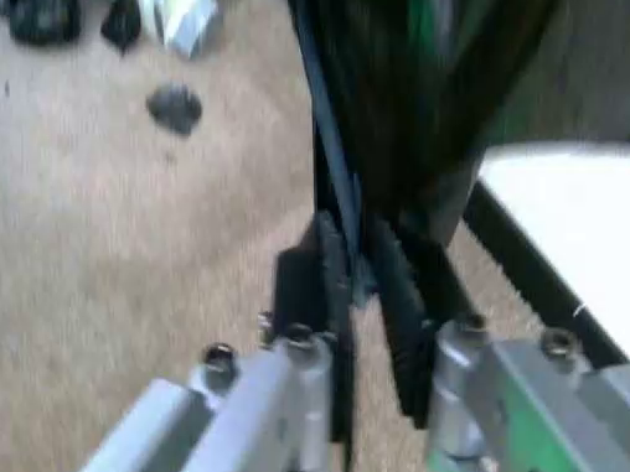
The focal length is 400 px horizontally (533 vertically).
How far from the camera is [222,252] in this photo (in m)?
0.424

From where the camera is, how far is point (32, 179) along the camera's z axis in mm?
395

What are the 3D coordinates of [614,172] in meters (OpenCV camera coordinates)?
(0.309, -0.049, 0.422)

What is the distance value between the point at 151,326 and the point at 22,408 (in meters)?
0.105

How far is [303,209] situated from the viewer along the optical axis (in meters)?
0.492

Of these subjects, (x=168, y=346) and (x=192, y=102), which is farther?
(x=192, y=102)

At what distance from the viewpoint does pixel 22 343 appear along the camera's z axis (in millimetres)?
324

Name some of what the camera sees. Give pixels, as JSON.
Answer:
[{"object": "bag", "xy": [363, 270]}]

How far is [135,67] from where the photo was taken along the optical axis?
51.2 cm

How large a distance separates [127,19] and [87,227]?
24.5 cm

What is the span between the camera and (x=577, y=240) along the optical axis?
0.472m

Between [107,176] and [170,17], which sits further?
[170,17]

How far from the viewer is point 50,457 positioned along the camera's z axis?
0.294 meters

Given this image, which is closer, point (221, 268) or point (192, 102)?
point (221, 268)

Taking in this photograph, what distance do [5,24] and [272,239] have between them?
1.261 feet

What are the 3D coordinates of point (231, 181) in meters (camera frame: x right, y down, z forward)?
(-0.100, -0.048, 0.475)

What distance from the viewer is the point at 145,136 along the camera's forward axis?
0.465 m

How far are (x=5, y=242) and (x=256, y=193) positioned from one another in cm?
24.8
